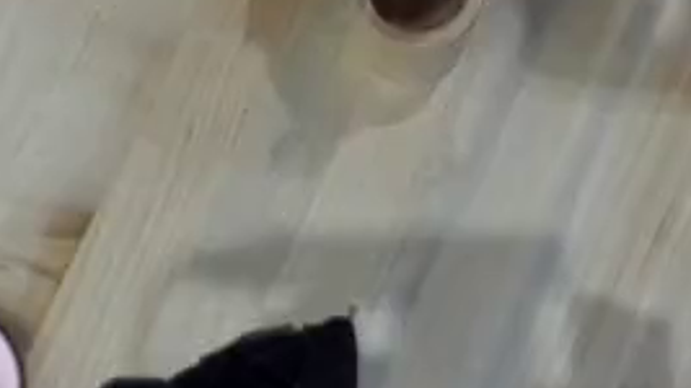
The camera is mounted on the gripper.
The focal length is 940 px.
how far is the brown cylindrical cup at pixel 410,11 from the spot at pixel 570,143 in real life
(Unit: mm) Roughly 101 millimetres in a straight line.
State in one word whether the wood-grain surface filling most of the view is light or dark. Light
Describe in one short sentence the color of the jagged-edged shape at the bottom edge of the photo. The jagged-edged shape is black.
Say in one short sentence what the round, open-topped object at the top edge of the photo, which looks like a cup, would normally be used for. If it is a cup, it would normally be used for holding a drink.
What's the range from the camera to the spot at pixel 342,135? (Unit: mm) I'd say 458 millimetres.
